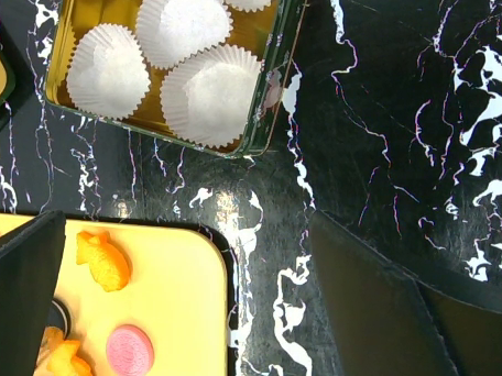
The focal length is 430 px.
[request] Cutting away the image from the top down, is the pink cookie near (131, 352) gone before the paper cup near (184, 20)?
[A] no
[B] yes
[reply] A
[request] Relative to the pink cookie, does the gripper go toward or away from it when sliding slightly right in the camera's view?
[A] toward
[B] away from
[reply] B
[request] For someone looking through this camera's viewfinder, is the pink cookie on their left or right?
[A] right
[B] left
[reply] B
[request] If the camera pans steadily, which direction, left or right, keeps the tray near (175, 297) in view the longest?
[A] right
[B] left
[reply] B
